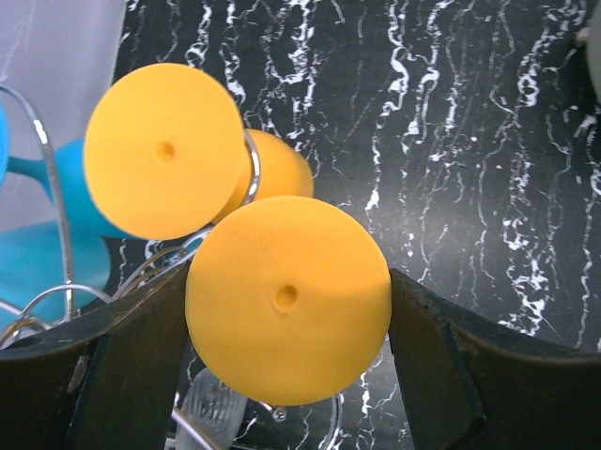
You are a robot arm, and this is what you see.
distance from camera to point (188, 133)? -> 15.5 centimetres
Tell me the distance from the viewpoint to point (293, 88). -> 49.6 centimetres
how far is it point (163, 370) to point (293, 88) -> 45.0 centimetres
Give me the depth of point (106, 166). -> 15.8 centimetres
